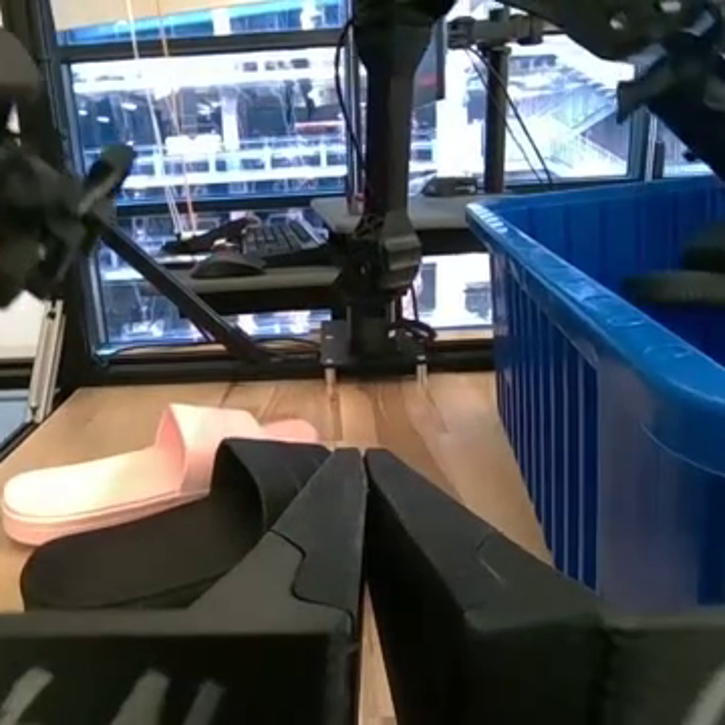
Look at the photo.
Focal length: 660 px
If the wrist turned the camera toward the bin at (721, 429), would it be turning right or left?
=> Right
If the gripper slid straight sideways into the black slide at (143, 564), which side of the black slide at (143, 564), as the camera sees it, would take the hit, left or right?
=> Right
